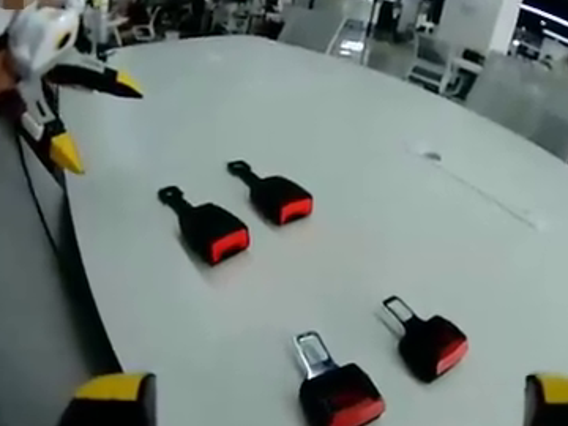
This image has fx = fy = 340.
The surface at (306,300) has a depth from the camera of 30 centimeters.
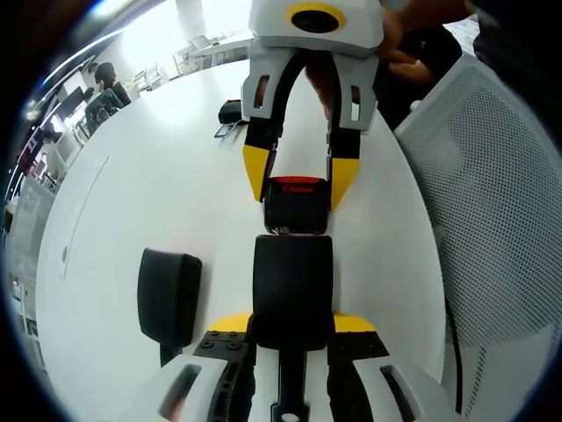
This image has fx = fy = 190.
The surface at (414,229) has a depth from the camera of 15 centimeters.
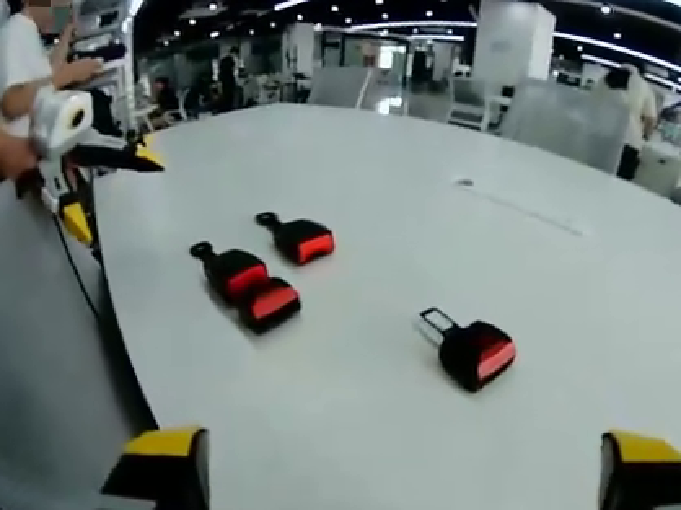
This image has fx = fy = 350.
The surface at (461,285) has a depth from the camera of 35 centimeters.
